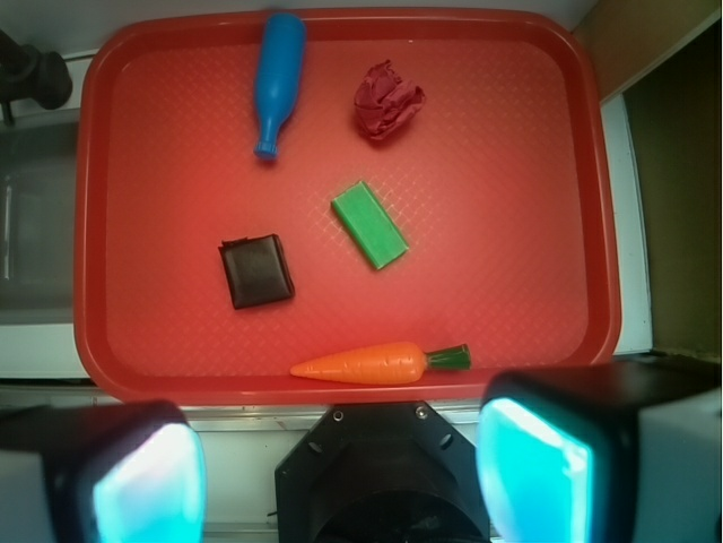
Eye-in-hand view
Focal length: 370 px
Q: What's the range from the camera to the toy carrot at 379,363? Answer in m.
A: 0.265 meters
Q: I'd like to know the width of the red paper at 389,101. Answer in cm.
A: 4.5 centimeters
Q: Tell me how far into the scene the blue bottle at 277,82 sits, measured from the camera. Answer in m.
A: 0.278 meters
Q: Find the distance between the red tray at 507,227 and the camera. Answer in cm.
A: 29.6 centimeters
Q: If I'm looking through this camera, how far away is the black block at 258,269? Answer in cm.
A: 27.4 centimeters
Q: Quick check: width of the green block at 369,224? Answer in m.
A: 0.032 meters
